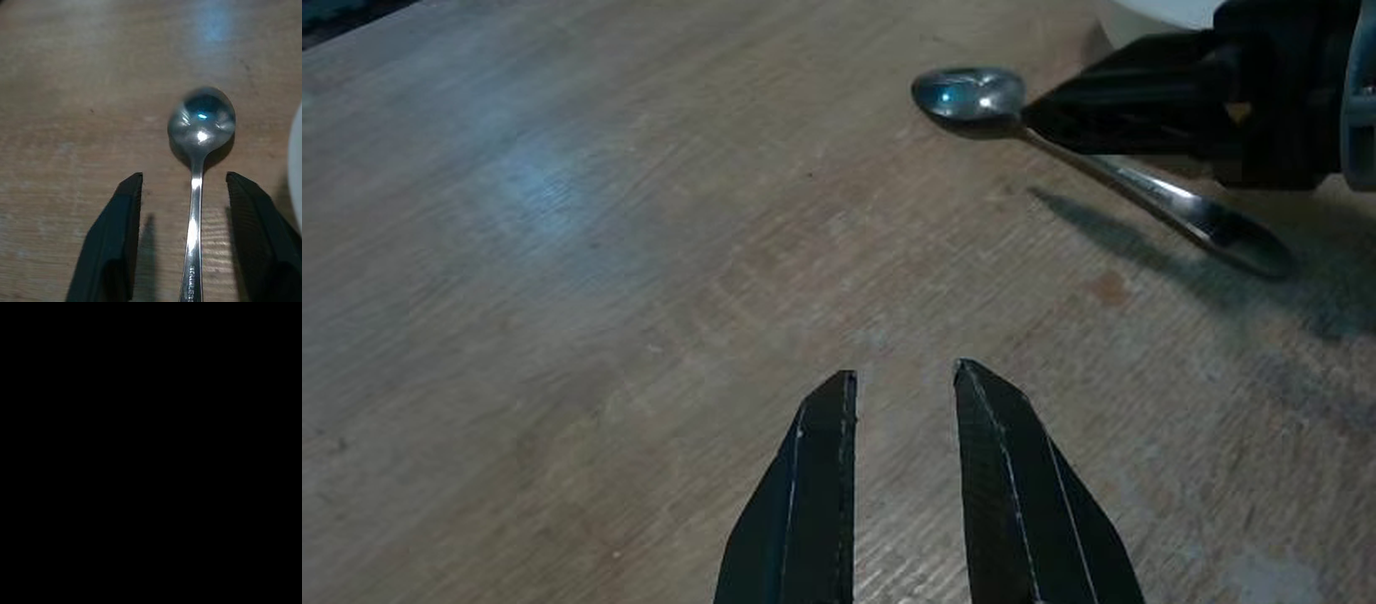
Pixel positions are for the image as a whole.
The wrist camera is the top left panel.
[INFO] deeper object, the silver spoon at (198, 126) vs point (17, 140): point (17, 140)
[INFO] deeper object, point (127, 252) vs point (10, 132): point (10, 132)
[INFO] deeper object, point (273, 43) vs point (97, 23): point (97, 23)
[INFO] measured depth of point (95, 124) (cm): 16.8
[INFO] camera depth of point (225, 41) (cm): 18.9
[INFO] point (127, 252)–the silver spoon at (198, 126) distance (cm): 7.9
